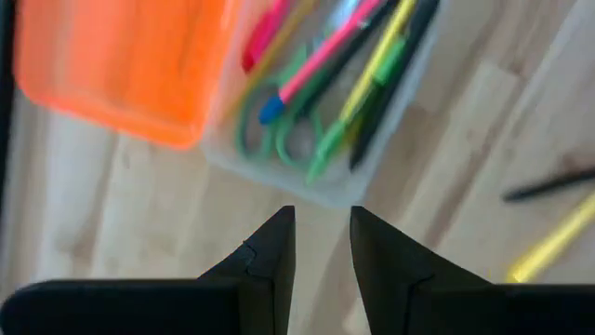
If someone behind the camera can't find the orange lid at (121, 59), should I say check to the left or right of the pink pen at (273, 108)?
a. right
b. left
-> b
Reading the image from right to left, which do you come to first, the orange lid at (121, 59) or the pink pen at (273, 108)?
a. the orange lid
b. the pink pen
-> b
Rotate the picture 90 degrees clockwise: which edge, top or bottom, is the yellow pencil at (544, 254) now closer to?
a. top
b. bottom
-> b
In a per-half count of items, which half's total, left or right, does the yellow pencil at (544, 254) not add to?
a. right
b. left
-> b
